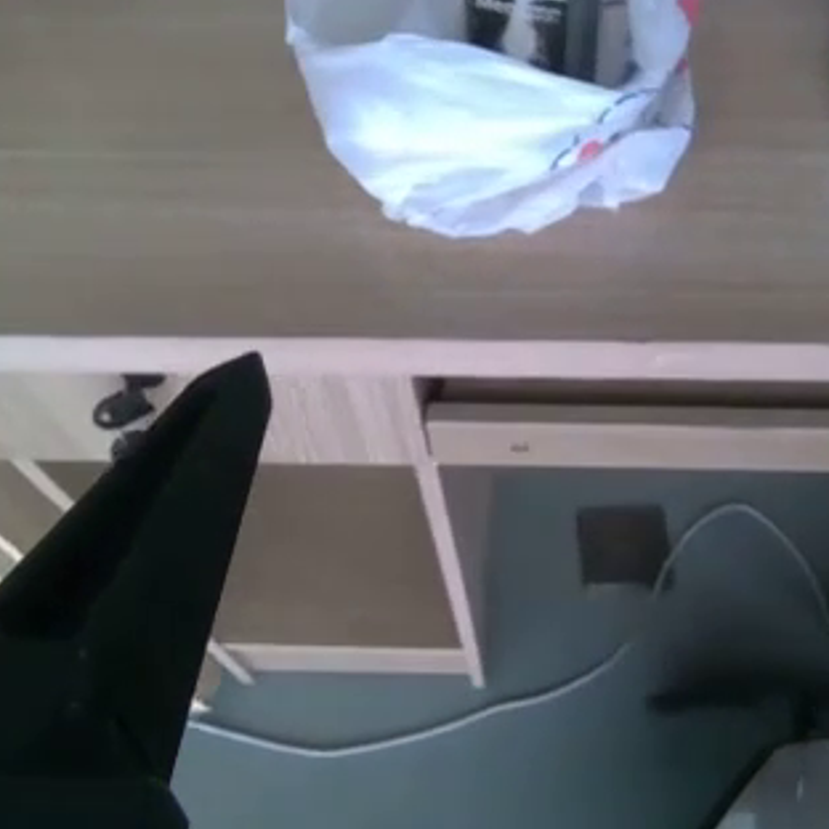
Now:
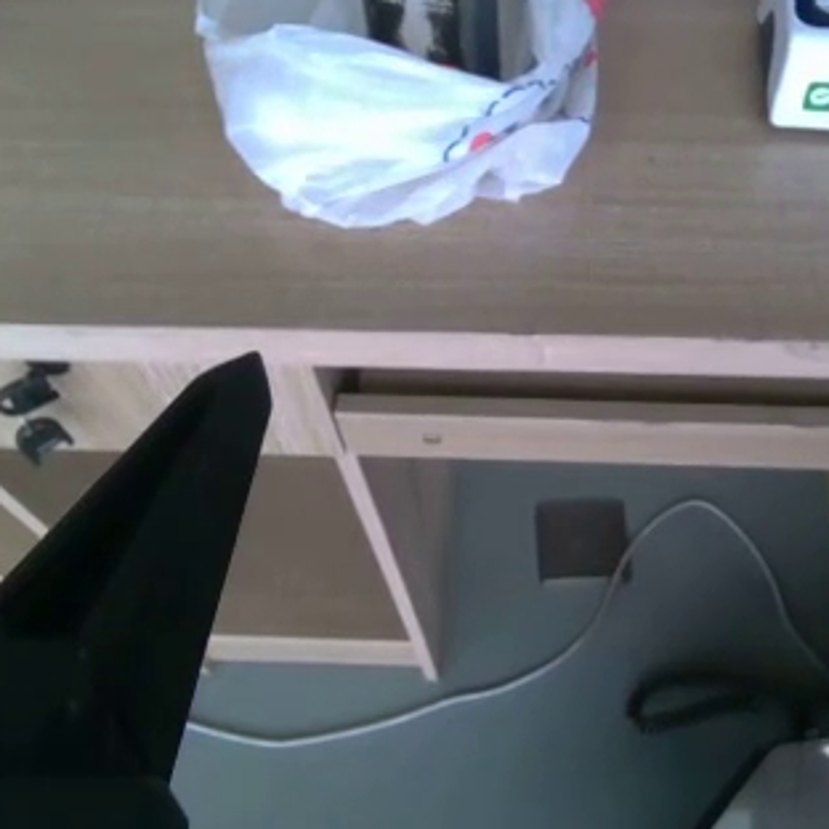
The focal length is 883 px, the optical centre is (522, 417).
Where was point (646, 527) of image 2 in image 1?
[687, 532]
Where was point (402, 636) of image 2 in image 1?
[455, 644]
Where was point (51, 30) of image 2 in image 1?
[129, 40]
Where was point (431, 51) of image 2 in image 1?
[534, 59]
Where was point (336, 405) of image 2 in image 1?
[426, 414]
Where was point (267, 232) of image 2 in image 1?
[371, 242]
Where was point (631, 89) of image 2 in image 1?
[717, 95]
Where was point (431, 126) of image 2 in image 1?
[542, 134]
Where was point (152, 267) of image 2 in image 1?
[254, 277]
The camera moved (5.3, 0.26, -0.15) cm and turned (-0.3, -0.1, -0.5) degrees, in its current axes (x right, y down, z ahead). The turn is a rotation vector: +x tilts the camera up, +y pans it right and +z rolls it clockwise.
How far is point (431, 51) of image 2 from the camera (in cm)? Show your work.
Same point in image 1: (534, 59)
Lens distortion: small
With the camera's turn undone = (534, 59) rotated by (0.3, 0.1, 0.5) degrees = (539, 54)
Parallax in x = 539 − 431 = 108 px
Pixels from centre = 539 − 522 = 17 px
Depth = (focal length × move right − pixels from centre × move ahead) / parallax = (883 × 5.3 − 17 × (-0.15)) / 108 = (4679.9 − (-2.55)) / 108 = 4682.45 / 108 = 43.4 cm
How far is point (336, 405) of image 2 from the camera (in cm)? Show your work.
Same point in image 1: (426, 414)
Lens distortion: small
With the camera's turn undone = (426, 414) rotated by (0.3, 0.1, 0.5) degrees = (428, 409)
Parallax in x = 428 − 336 = 92 px
Pixels from centre = 428 − 522 = -94 px
Depth = (focal length × move right − pixels from centre × move ahead) / parallax = (883 × 5.3 − (-94) × (-0.15)) / 92 = (4679.9 − 14.1) / 92 = 4665.8 / 92 = 50.7 cm
